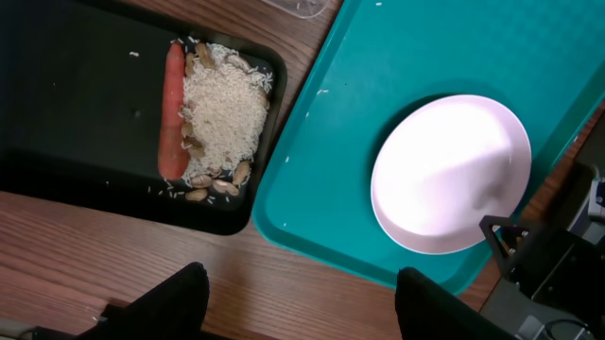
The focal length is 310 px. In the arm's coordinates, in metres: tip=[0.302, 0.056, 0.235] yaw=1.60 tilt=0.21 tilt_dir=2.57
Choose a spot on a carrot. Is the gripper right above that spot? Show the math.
Carrot: pixel (173, 155)
Where the gripper would land: (275, 139)
Offset right in the picture ≈ -0.098 m
Offset up in the picture ≈ -0.009 m
Picture right, in the arm's axes = (cos(yaw), sin(yaw)) = (cos(1.60), sin(1.60)) = (-0.029, 1.000)
Picture up, in the arm's axes = (-sin(yaw), cos(yaw)) = (-1.000, -0.029)
Move = offset right * picture right + offset up * picture up = -0.098 * (-0.029, 1.000) + (-0.009) * (-1.000, -0.029) = (0.012, -0.098) m
Goal = tip + move = (0.302, 0.056) + (0.012, -0.098) = (0.314, -0.042) m
Distance to move = sqrt(0.012^2 + (-0.098)^2) = 0.099 m
Lined up (within 0.02 m)? 0.099 >= 0.02, so no
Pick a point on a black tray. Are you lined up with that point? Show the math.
Black tray: pixel (80, 90)
Where the gripper would land: (275, 139)
Offset right in the picture ≈ -0.185 m
Offset up in the picture ≈ 0.049 m
Picture right, in the arm's axes = (cos(yaw), sin(yaw)) = (cos(1.60), sin(1.60)) = (-0.029, 1.000)
Picture up, in the arm's axes = (-sin(yaw), cos(yaw)) = (-1.000, -0.029)
Move = offset right * picture right + offset up * picture up = -0.185 * (-0.029, 1.000) + 0.049 * (-1.000, -0.029) = (-0.044, -0.186) m
Goal = tip + move = (0.302, 0.056) + (-0.044, -0.186) = (0.258, -0.130) m
Distance to move = sqrt((-0.044)^2 + (-0.186)^2) = 0.191 m
Lined up (within 0.02 m)? 0.191 >= 0.02, so no
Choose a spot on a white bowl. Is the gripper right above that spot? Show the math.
White bowl: pixel (452, 166)
Where the gripper would land: (275, 139)
Offset right in the picture ≈ 0.202 m
Offset up in the picture ≈ -0.033 m
Picture right, in the arm's axes = (cos(yaw), sin(yaw)) = (cos(1.60), sin(1.60)) = (-0.029, 1.000)
Picture up, in the arm's axes = (-sin(yaw), cos(yaw)) = (-1.000, -0.029)
Move = offset right * picture right + offset up * picture up = 0.202 * (-0.029, 1.000) + (-0.033) * (-1.000, -0.029) = (0.027, 0.203) m
Goal = tip + move = (0.302, 0.056) + (0.027, 0.203) = (0.329, 0.259) m
Distance to move = sqrt(0.027^2 + 0.203^2) = 0.205 m
Lined up (within 0.02 m)? 0.205 >= 0.02, so no
